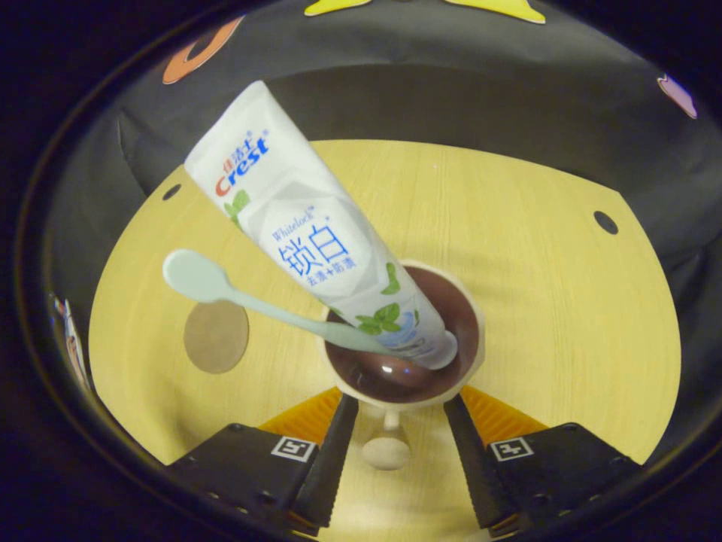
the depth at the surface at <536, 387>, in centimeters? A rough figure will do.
15 centimeters
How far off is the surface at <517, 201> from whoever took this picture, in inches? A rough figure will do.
10 inches
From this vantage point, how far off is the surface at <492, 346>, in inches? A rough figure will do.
7 inches
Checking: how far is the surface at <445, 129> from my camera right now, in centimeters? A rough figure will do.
32 centimeters
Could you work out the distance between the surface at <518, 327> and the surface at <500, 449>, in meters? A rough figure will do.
0.16 meters
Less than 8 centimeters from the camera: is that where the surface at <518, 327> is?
no
